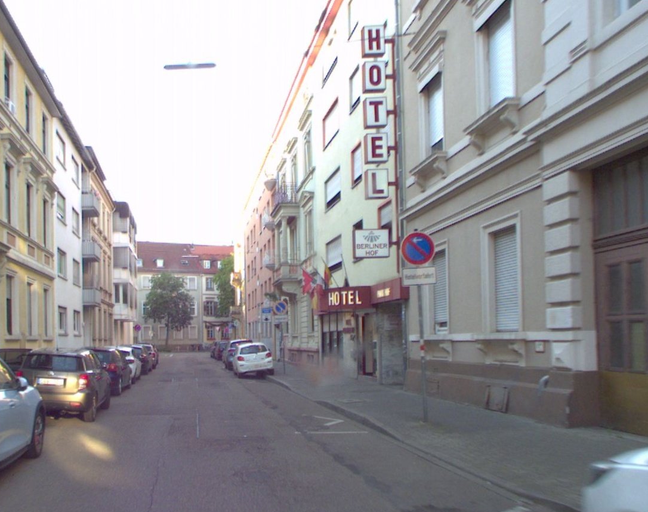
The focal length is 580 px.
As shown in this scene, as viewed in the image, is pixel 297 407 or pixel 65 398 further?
pixel 297 407

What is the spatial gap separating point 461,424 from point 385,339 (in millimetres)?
9006

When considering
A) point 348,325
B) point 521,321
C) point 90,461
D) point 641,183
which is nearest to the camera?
point 90,461

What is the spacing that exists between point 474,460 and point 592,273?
3840 mm

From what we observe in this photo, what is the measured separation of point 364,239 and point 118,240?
32356mm

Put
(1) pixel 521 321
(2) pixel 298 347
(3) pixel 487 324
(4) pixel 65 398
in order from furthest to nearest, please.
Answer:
(2) pixel 298 347 → (3) pixel 487 324 → (1) pixel 521 321 → (4) pixel 65 398

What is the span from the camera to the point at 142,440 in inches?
333

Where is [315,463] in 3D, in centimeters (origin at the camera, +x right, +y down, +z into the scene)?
(-12, 259, 724)

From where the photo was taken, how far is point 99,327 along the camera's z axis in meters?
35.6

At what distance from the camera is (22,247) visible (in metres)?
19.1

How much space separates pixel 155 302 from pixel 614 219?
237 ft

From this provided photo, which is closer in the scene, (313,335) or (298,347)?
(313,335)

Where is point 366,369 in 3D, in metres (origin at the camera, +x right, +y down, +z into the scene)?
(1.40, 4.06, 21.43)

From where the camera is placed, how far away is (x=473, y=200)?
13.4 metres

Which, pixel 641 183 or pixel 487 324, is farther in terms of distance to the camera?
pixel 487 324

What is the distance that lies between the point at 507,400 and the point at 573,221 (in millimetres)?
3403

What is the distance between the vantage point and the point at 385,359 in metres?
19.1

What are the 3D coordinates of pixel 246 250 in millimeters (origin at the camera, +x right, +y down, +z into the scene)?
(-7941, -540, 57837)

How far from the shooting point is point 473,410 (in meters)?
11.7

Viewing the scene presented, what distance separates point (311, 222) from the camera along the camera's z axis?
29.2 metres

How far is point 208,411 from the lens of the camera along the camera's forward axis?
1251cm

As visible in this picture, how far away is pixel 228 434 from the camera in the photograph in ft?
30.9

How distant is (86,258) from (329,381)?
1864 centimetres
